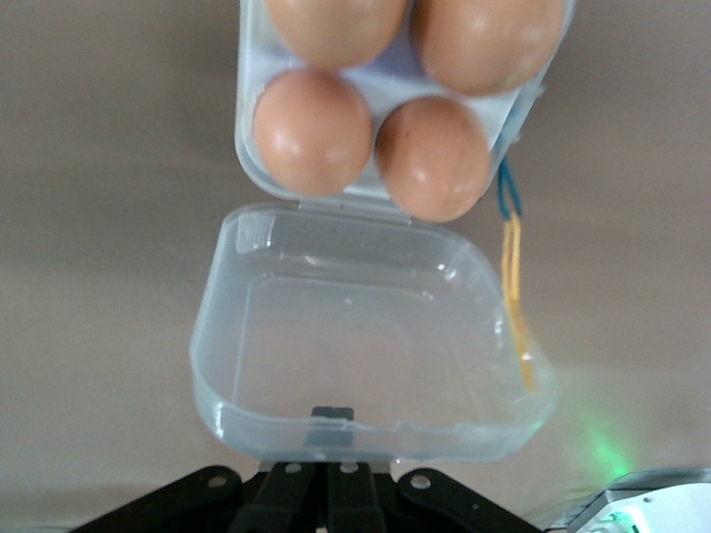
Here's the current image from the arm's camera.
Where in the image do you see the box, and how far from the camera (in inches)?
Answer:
column 400, row 100, 5.9 inches
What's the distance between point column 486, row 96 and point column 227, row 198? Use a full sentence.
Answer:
From point column 486, row 96 to point column 227, row 198 it is 5.1 inches.
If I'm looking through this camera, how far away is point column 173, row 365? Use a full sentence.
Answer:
Point column 173, row 365 is at a depth of 11.9 inches.
